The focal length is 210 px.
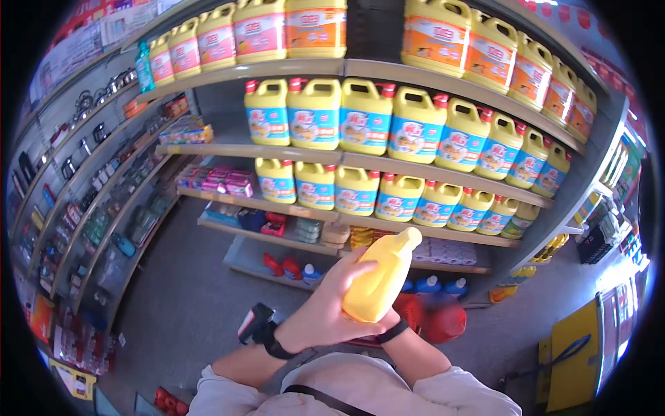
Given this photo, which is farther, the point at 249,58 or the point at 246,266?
the point at 246,266

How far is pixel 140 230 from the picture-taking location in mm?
1451

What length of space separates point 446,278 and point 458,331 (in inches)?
18.01

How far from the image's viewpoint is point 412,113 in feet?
1.60

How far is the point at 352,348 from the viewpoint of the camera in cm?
118.2

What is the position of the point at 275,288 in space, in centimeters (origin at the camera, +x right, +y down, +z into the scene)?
(-42.4, 62.6, 151.8)

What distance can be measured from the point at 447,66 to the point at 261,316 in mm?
625

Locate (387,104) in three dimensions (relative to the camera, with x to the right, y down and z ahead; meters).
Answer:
(0.150, -0.271, 0.500)

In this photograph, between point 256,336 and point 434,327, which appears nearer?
point 256,336

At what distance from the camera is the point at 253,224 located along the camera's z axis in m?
1.08

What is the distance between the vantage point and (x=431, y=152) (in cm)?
56.6

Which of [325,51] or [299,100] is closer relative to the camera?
[325,51]

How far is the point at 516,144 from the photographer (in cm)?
45.2

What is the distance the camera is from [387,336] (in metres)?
0.35

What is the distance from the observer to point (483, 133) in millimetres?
470

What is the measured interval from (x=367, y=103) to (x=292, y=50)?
24.7 centimetres

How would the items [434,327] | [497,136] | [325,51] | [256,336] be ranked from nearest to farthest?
[256,336] → [325,51] → [497,136] → [434,327]

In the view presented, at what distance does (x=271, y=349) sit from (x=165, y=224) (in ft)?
7.41

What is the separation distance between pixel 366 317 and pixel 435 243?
2.902 ft

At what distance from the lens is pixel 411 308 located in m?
1.21

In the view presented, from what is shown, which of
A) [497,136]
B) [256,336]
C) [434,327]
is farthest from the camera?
[434,327]

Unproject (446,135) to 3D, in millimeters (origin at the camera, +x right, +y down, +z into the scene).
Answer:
(327, -203, 513)

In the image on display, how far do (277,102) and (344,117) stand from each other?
0.20m
